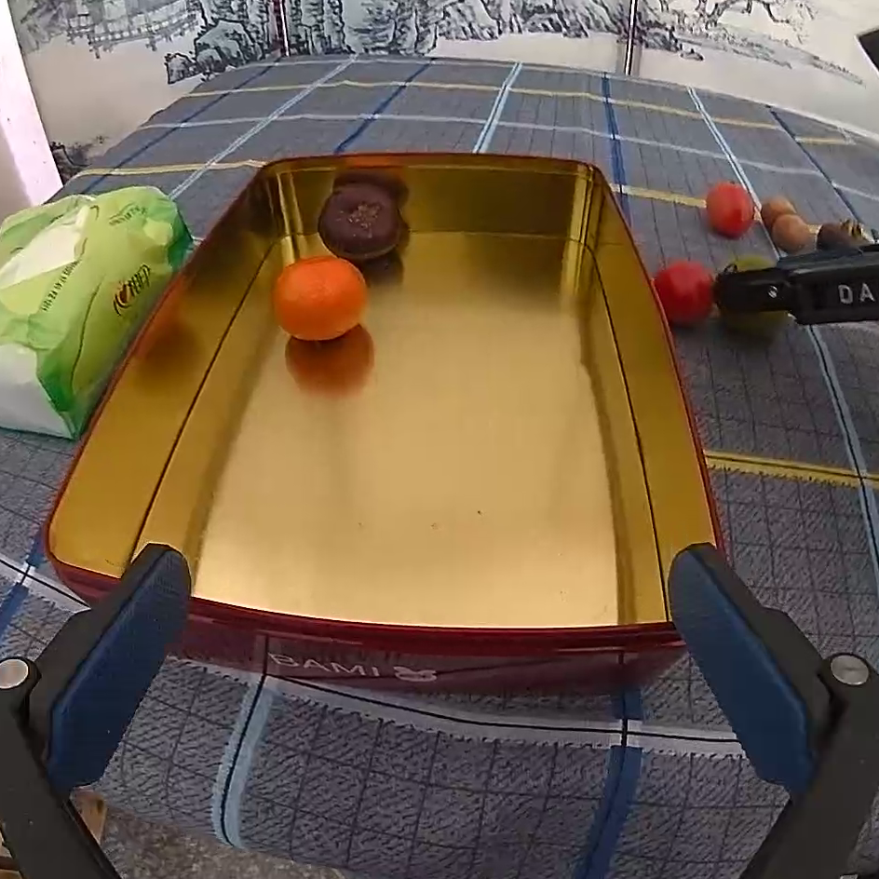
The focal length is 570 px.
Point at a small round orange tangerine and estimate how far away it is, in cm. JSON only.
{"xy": [322, 290], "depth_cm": 22.4}
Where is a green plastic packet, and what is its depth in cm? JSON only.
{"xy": [69, 277], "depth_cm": 19.8}
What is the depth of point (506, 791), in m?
0.120
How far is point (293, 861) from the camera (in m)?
0.110
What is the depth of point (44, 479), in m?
0.193
